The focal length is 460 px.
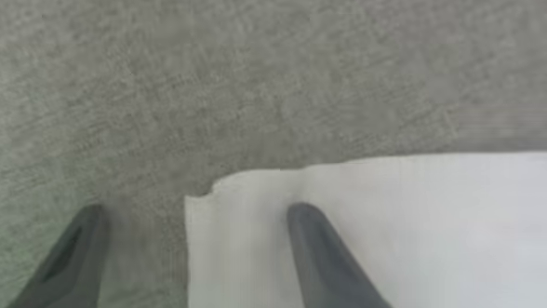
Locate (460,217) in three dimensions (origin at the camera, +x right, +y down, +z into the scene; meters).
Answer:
(0.046, 0.016, 0.117)

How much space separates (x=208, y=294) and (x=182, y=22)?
2.63 inches

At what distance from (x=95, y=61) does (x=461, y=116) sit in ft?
0.30

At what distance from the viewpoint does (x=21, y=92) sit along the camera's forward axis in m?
0.10

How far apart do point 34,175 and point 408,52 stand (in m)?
0.10

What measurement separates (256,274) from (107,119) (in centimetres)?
5.2

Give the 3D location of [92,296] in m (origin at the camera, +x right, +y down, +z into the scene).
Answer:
(-0.035, 0.027, 0.084)

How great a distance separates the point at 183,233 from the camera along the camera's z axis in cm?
10.9

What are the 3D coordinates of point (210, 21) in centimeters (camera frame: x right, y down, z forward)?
(-1.5, -3.2, 11.3)

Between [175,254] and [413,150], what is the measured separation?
64 mm

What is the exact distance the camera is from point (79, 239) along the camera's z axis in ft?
0.28

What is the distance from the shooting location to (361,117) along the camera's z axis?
117mm

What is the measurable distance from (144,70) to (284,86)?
34 millimetres

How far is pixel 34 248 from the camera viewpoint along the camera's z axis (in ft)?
0.34

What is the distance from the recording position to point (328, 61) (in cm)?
11.6

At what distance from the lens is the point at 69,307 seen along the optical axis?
0.07m

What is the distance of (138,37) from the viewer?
110 millimetres

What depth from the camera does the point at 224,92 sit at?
0.368ft
